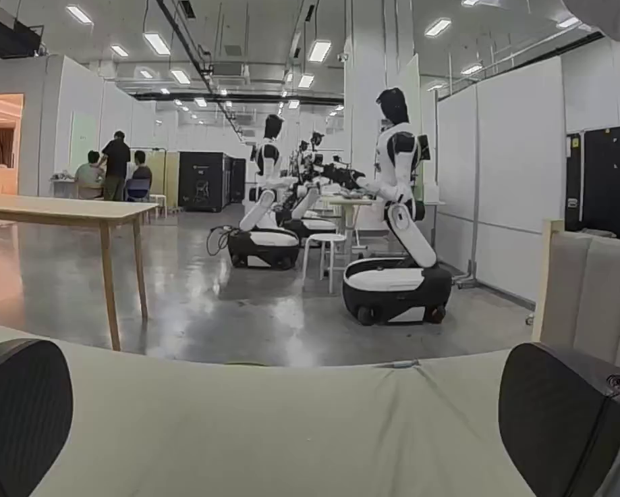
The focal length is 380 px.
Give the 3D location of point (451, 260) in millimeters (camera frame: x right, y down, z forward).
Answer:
(1374, 160, 3607)

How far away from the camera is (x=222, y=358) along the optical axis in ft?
6.481

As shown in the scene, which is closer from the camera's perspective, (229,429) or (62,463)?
(62,463)

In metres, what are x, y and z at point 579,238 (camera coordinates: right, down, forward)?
(0.704, 0.009, 0.856)

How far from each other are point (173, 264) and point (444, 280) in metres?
2.725

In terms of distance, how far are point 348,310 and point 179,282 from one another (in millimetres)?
1564

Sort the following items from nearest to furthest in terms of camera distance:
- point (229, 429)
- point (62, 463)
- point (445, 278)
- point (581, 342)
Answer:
point (62, 463)
point (229, 429)
point (581, 342)
point (445, 278)

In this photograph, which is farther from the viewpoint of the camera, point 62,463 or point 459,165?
point 459,165

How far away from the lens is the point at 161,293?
2.968 meters

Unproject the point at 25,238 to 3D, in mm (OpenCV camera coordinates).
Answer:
(-3881, 55, 4351)

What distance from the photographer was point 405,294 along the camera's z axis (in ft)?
7.730

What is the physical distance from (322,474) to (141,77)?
915.5cm

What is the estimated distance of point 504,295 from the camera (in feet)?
9.521

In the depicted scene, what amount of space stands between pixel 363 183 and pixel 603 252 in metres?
1.568

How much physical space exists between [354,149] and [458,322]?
12.633ft

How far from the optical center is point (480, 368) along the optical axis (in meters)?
0.939

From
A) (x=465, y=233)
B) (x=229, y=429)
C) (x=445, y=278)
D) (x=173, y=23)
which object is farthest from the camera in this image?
(x=173, y=23)

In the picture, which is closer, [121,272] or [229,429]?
[229,429]

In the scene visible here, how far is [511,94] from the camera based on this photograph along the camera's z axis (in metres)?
2.547

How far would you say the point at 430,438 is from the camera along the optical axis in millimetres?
678

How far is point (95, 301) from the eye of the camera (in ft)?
8.541

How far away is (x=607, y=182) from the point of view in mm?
3226

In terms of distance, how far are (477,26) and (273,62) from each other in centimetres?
503.2
